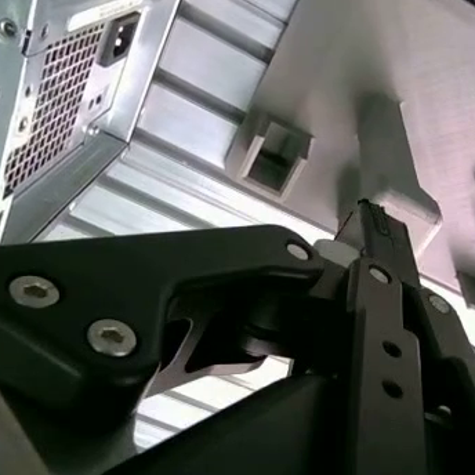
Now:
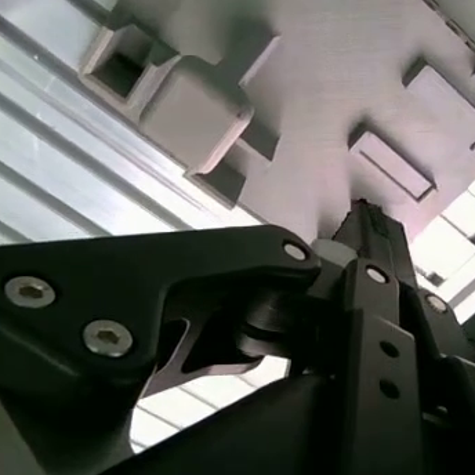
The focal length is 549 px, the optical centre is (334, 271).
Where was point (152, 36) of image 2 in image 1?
[287, 127]
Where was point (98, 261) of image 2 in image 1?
on the gripper
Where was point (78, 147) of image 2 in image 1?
hidden
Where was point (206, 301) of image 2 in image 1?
on the gripper
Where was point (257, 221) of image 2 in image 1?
hidden
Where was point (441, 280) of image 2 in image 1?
out of view
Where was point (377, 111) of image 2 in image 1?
out of view
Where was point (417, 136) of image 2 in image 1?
out of view
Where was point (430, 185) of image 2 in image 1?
out of view
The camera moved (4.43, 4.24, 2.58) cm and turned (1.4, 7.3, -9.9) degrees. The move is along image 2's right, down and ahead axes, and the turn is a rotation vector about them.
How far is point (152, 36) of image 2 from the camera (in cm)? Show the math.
Match in image 1: (287, 127)
Lens distortion: small
Without the rotation = (287, 127) rotated by (-1.4, -7.3, 9.9) degrees = (241, 127)
Shift in y = 127 - 36 = 91 px
Pixels from centre = 127 - 271 = -144 px
Depth = (focal length · move down - pixels from centre · move ahead) / shift = (549 · 4.24 - (-144) · 2.58) / 91 = (2327.76 - (-371.52)) / 91 = 2699.28 / 91 = 29.7 cm
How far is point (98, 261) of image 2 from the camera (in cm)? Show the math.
Match in image 1: it moves with the camera, so can't triangulate
Depth ≈ 8.8 cm
